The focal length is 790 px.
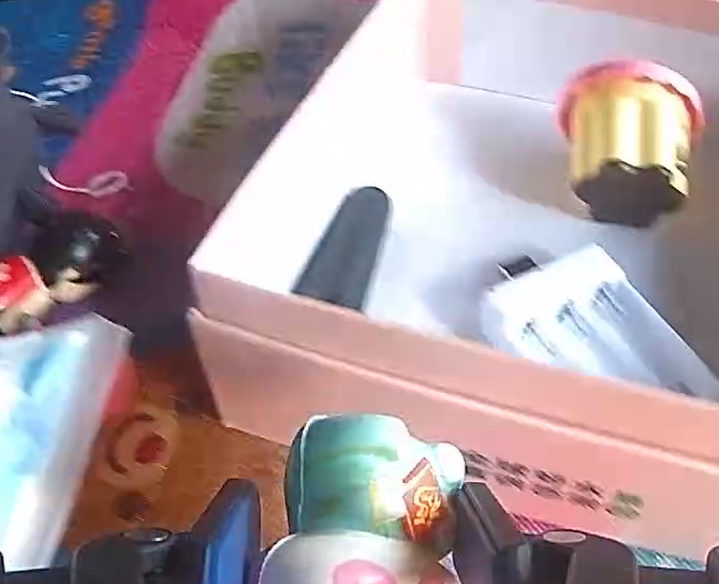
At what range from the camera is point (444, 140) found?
324 millimetres

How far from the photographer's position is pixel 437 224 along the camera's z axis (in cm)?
29.1

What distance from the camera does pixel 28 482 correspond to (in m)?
0.19

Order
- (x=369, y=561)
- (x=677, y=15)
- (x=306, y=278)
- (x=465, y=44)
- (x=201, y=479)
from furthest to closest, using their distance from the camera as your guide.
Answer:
(x=465, y=44), (x=677, y=15), (x=306, y=278), (x=201, y=479), (x=369, y=561)

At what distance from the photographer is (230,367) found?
0.21 m

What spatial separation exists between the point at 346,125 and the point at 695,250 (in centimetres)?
13.4

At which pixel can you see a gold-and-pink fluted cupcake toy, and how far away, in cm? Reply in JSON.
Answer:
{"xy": [632, 143], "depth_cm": 25.8}

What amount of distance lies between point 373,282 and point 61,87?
0.21 metres

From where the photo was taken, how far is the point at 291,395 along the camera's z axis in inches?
8.19

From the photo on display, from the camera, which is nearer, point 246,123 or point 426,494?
point 426,494

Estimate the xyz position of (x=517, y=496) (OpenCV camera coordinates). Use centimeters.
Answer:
(4.2, 5.4, 20.4)

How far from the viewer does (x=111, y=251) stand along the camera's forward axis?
26.9cm

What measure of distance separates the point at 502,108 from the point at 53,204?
0.19 m

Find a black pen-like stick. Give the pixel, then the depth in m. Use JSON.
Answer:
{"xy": [348, 239], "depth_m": 0.266}

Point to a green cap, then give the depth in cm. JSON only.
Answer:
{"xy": [349, 479], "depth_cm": 11.9}

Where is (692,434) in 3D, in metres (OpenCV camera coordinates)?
(0.072, 0.031, 0.162)

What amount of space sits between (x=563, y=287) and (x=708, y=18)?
12.9cm

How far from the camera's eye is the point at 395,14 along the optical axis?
28.6cm

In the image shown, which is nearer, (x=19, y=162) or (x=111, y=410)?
(x=111, y=410)

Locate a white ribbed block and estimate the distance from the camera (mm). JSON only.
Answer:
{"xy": [589, 315], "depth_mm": 246}

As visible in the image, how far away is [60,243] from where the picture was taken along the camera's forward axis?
0.26 metres

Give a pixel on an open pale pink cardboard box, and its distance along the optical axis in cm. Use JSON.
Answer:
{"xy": [557, 435], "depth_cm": 17.5}
